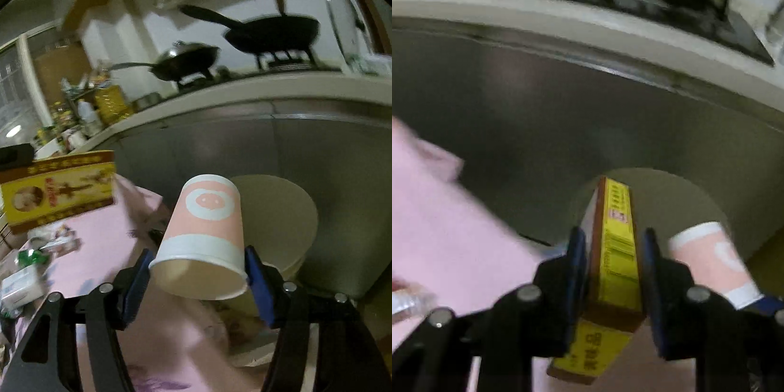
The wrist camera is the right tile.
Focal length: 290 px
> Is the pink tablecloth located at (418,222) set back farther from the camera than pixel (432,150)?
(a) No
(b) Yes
(a)
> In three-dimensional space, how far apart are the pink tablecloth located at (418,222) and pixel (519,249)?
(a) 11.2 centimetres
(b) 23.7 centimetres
(a)
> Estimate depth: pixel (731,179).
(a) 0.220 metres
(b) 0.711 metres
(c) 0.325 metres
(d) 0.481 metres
(d)
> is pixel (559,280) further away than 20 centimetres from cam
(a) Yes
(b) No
(b)
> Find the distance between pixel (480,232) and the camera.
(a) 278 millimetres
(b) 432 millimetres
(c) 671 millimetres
(a)
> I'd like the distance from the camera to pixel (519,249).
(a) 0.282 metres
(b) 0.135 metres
(a)
